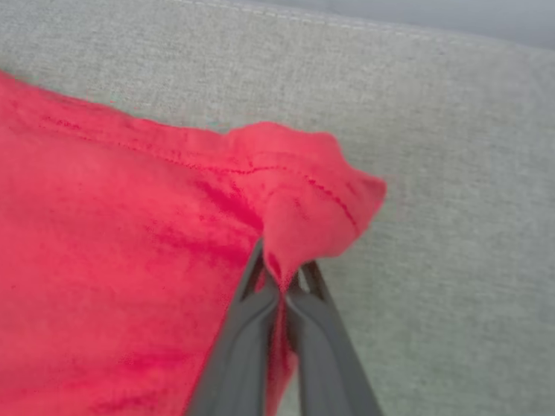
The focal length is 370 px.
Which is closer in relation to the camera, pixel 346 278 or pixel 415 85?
pixel 346 278

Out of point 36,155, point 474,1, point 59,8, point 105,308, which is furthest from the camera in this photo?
point 474,1

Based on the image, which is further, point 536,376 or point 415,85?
point 415,85

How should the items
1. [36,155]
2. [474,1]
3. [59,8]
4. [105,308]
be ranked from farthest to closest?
[474,1], [59,8], [36,155], [105,308]

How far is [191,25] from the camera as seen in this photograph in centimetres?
19.1

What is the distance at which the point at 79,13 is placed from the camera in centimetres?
19.7

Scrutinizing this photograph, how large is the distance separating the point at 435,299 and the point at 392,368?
0.107ft

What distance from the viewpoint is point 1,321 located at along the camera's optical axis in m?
0.139

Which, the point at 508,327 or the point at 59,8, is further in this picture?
the point at 59,8

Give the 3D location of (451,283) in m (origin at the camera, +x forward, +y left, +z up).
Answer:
(0.149, -0.072, -0.031)

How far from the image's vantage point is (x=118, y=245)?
0.151 m

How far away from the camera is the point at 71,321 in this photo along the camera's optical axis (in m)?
0.139

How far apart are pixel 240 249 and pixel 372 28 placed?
0.424 ft

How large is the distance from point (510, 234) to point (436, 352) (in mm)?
60

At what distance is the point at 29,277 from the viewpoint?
14.5 cm

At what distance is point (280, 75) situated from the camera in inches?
6.97

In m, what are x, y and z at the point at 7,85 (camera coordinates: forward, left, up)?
(0.179, 0.135, 0.061)

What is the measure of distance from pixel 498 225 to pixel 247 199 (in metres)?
0.107

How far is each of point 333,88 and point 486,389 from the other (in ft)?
0.475

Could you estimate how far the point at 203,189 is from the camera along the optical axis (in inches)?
6.06

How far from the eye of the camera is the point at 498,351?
143 millimetres

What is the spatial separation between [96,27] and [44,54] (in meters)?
0.030

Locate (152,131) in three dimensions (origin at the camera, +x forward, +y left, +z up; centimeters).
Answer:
(16.8, 5.8, 3.6)
